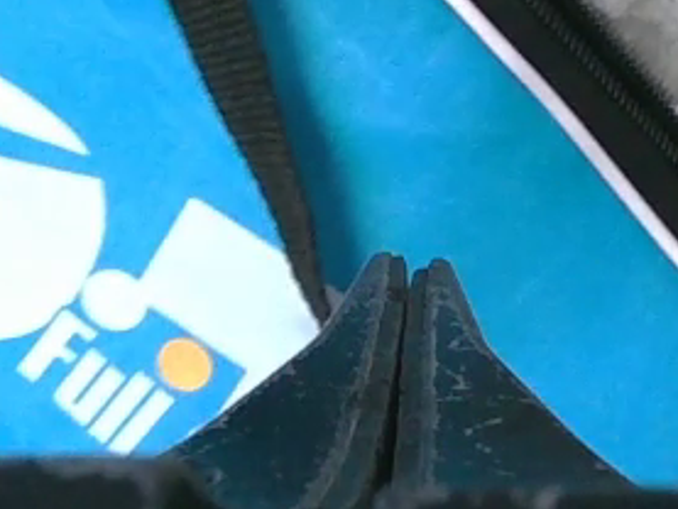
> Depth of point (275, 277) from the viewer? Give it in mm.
210 millimetres
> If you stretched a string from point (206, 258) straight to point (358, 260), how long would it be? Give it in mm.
30 millimetres
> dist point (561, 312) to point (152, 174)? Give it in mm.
83 millimetres
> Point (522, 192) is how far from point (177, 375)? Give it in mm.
81 millimetres
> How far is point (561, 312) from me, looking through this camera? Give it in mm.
201 millimetres
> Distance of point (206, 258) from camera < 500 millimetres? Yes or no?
yes
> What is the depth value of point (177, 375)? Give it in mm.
223 millimetres
